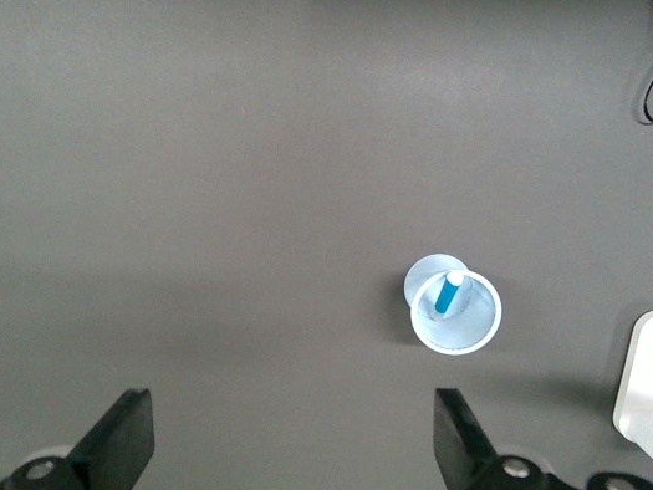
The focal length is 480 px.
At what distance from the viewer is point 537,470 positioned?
0.106 meters

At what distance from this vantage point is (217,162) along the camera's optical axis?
55.6 centimetres

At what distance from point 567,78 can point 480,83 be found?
9.6 cm

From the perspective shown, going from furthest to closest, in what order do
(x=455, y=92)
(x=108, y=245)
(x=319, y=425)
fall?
1. (x=319, y=425)
2. (x=108, y=245)
3. (x=455, y=92)

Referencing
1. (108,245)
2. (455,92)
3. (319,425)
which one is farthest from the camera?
(319,425)

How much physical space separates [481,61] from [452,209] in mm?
167

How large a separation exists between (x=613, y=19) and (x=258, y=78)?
15.51 inches

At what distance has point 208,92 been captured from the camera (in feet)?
1.773

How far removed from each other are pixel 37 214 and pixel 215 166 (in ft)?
0.750

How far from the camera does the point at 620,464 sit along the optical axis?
2.057ft

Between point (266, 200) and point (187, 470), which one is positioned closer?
point (266, 200)

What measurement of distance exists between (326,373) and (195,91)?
14.72 inches

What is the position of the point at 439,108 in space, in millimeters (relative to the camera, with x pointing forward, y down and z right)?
(541, -154, 127)

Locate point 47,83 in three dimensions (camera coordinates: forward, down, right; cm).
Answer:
(54.1, -18.6, -32.2)

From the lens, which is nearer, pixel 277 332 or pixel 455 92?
pixel 455 92

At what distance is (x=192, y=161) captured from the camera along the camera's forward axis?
0.556 meters

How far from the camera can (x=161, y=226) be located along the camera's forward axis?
1.878 feet

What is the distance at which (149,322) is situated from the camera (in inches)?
23.51

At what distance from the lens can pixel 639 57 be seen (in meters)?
0.528

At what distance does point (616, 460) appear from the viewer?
0.626 metres

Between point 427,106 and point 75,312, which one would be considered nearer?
point 427,106

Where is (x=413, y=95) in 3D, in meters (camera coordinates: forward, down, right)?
(0.539, -0.168, 0.097)

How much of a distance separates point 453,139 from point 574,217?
0.554 ft
